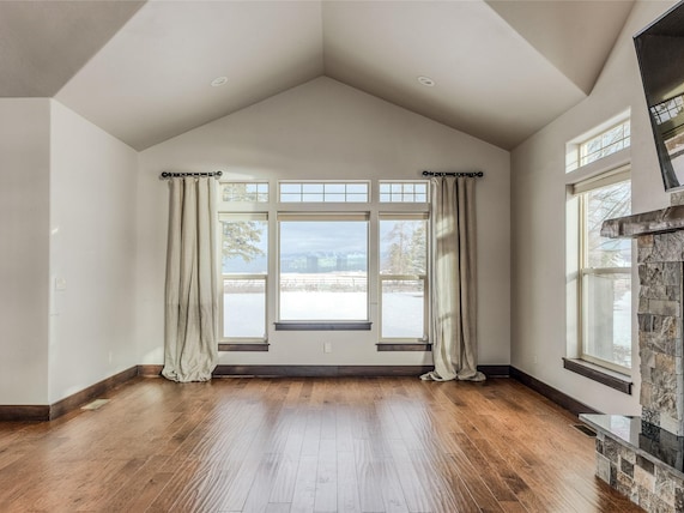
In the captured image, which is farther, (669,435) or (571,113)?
(571,113)

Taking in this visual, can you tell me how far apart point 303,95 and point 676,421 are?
469 centimetres

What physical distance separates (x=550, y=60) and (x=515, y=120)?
118cm

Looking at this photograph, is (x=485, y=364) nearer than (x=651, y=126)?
No

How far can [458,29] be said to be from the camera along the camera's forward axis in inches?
140

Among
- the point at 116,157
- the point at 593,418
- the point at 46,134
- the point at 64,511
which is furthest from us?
the point at 116,157

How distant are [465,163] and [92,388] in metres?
4.67

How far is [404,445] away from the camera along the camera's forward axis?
3292 mm

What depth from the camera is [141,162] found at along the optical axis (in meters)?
5.49

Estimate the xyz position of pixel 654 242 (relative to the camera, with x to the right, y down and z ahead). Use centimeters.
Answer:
(186, -8, 279)

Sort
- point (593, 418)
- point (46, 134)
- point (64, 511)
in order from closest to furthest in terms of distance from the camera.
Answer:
point (64, 511)
point (593, 418)
point (46, 134)

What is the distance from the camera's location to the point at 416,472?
284 centimetres

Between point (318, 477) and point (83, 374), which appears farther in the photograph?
point (83, 374)

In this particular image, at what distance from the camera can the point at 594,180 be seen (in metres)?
3.88

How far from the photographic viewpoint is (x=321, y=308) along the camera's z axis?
5548mm

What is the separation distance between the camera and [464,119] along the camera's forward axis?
16.8 ft

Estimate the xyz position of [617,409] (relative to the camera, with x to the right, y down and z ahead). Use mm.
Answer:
(2014, 1117, 3426)

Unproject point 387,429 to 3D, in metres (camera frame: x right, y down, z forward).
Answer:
(0.35, 1.34, 3.61)

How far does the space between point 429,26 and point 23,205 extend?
11.9ft

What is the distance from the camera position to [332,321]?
5.50m

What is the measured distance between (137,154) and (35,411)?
9.83 feet

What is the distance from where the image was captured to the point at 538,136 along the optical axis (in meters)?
4.77

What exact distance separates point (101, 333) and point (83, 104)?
2188 mm
